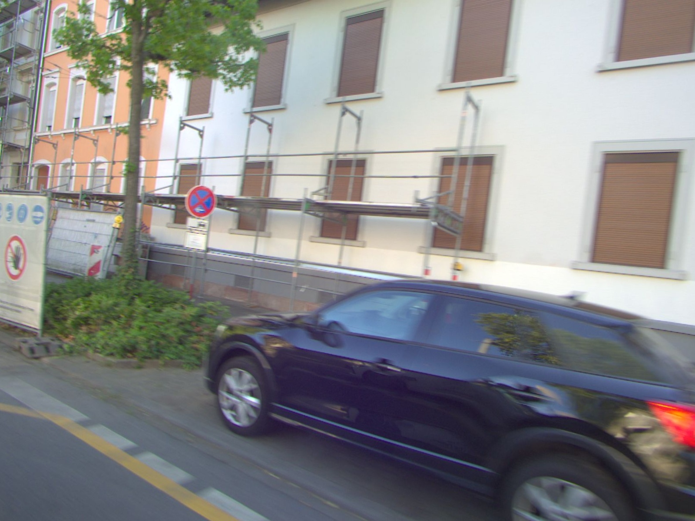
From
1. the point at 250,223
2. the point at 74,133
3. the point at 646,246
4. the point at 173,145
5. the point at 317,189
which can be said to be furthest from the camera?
the point at 74,133

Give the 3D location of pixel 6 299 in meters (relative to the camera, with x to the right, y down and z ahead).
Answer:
(-4.87, 0.53, 6.18)

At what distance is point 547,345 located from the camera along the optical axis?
2.49 meters

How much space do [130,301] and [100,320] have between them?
0.82 meters

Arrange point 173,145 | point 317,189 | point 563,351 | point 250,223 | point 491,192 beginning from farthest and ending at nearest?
point 173,145 → point 250,223 → point 317,189 → point 491,192 → point 563,351

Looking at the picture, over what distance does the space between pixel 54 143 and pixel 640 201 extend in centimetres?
2038

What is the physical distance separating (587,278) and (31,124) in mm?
22019

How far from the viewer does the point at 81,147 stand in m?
16.7

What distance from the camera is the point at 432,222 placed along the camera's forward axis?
8.61 meters

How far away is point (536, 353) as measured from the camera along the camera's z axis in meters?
2.50

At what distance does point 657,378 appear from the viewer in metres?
2.20

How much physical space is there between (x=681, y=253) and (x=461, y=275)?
11.2 ft

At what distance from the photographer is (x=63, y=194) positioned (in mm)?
14288

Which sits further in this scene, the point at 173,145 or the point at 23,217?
the point at 173,145

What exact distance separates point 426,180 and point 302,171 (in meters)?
3.40

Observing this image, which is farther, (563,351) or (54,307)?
(54,307)

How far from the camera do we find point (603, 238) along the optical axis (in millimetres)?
6998

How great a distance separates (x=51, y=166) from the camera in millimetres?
17866

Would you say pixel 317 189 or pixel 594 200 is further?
pixel 317 189

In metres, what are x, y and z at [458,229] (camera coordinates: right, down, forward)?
(2.17, -0.57, 8.31)

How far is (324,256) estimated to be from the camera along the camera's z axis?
10028 millimetres

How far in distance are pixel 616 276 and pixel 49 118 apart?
21.7m

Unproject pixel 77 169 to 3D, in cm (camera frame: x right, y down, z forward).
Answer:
(-1032, -333, 1668)
